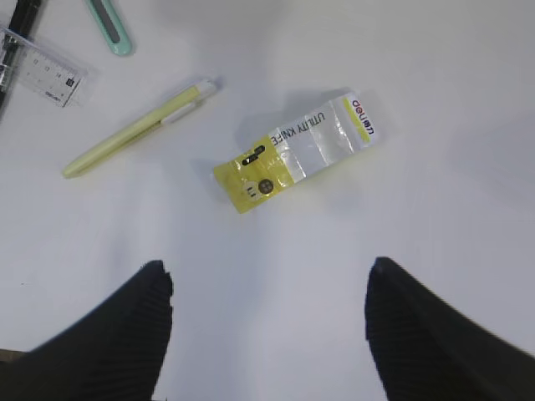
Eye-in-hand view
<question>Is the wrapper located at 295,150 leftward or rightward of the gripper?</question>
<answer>Right.</answer>
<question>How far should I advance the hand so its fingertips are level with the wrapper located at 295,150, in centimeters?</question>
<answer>16.0 centimetres.</answer>
